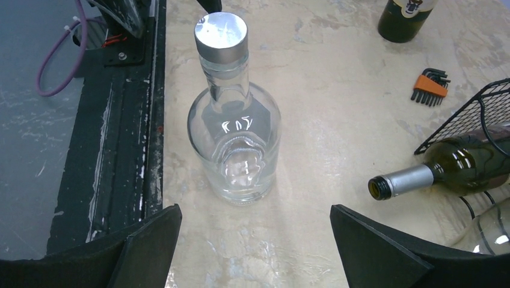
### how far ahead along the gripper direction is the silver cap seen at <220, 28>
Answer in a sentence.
The remaining forward travel before the fingers are even with the silver cap seen at <220, 28> is 82 mm.

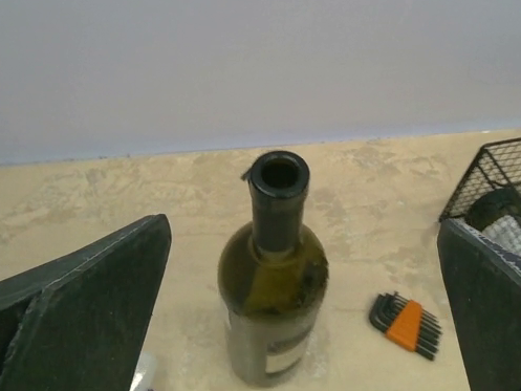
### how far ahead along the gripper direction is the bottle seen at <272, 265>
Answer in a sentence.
The remaining forward travel before the fingers are even with the bottle seen at <272, 265> is 50 mm.

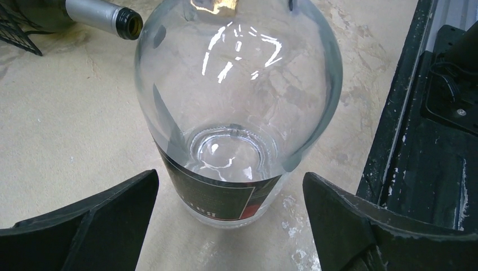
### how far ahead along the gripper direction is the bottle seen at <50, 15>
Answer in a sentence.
The remaining forward travel before the fingers are even with the bottle seen at <50, 15> is 173 mm.

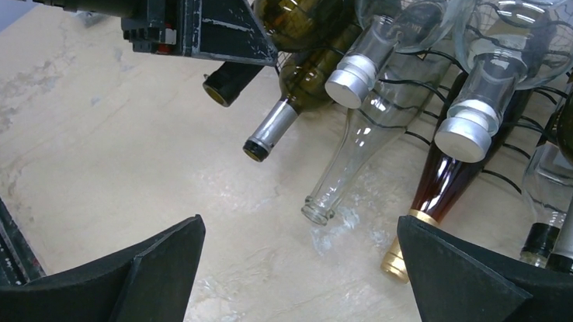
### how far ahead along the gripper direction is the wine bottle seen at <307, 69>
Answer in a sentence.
The remaining forward travel before the fingers are even with the wine bottle seen at <307, 69> is 255 mm.

